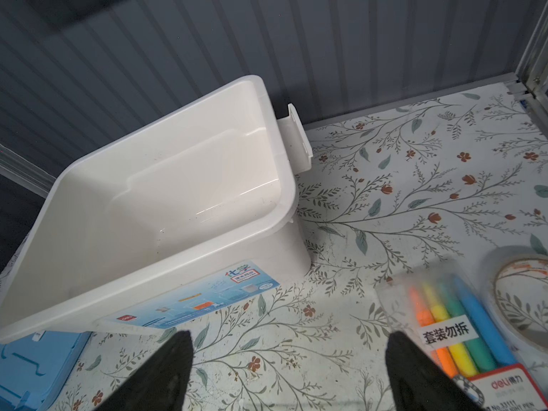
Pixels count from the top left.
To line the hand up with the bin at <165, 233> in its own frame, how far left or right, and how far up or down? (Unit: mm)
left by 233 mm and down by 160 mm
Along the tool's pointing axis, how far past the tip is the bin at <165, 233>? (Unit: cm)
around 33.0 cm
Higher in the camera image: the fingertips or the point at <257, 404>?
the fingertips
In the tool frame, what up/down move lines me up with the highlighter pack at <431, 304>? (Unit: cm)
down by 11.4 cm
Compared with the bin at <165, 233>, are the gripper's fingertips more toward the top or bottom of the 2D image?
bottom
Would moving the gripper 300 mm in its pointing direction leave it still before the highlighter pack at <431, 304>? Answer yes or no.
no
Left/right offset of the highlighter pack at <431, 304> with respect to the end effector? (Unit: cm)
right by 15.4 cm
